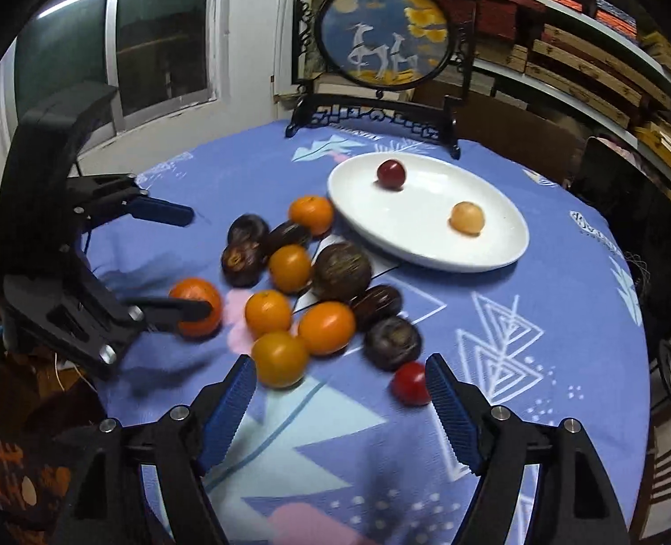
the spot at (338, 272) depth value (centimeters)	18.1
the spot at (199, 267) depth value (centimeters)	24.8
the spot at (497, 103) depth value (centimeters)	89.9
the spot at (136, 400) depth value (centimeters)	14.4
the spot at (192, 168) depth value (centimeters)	41.9
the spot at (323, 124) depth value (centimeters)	59.5
